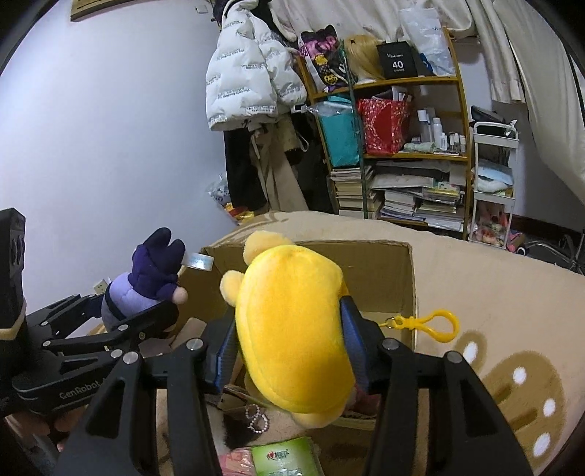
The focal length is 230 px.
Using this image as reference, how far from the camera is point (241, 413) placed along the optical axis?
0.573ft

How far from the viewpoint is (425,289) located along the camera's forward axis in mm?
267

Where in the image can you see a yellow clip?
(435,324)

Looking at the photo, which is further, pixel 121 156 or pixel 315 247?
pixel 121 156

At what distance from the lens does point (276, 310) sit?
9.3 cm

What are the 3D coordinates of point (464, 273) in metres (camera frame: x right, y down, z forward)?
(0.256, 0.045, 0.261)

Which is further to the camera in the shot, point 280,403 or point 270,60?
point 270,60

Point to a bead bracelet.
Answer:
(256, 419)

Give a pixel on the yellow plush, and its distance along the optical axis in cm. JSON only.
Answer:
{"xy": [293, 330], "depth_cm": 9.0}

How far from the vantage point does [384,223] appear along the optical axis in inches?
17.55

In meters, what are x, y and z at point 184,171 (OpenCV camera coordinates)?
(-0.600, -0.402, 1.128)

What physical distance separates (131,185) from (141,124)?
0.338m

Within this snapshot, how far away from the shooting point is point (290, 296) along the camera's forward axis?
0.097 m

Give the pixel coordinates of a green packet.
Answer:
(283, 458)

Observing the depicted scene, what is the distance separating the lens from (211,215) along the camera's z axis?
1292 millimetres

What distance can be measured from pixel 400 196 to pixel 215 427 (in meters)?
1.059

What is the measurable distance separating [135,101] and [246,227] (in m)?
1.030

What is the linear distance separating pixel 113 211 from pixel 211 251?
1048 millimetres

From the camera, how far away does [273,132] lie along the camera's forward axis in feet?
3.391

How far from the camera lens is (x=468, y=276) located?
253 mm

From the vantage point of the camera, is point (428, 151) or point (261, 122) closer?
point (428, 151)
